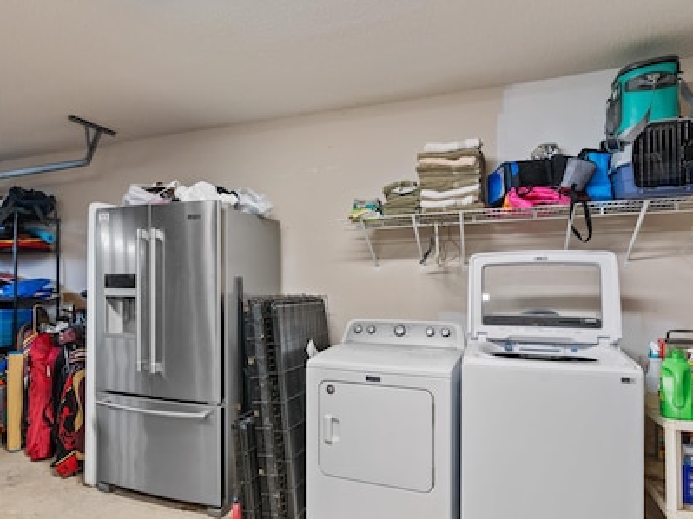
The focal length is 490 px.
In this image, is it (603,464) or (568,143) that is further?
(568,143)

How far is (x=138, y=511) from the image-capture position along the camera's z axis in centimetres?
255

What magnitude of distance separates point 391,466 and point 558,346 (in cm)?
98

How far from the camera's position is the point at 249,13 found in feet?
6.94

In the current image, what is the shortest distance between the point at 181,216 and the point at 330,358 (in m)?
1.15

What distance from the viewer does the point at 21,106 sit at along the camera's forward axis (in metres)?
3.03

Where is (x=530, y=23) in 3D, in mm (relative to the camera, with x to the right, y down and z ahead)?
(801, -1050, 2359)

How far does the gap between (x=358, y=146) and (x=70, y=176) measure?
2.63m

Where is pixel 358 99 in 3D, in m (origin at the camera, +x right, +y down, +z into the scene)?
(0.05, -1.01, 3.18)

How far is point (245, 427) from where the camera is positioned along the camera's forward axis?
8.09ft

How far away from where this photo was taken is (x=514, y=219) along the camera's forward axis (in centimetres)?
289

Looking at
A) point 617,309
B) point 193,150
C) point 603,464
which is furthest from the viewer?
point 193,150

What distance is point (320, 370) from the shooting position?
8.06ft

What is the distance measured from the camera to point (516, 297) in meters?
2.89

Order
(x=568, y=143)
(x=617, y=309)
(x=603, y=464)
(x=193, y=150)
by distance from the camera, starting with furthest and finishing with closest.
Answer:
(x=193, y=150) > (x=568, y=143) > (x=617, y=309) > (x=603, y=464)

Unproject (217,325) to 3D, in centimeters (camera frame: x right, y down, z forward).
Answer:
(-72, 37, 262)

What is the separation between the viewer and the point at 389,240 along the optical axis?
3176 millimetres

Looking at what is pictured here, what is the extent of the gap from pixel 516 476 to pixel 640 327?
1.15m

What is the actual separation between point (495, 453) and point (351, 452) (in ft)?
2.14

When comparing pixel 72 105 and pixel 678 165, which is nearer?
pixel 678 165

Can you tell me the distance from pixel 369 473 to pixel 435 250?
1.37m

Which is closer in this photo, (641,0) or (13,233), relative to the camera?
(641,0)

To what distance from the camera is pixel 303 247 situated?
3.36 meters
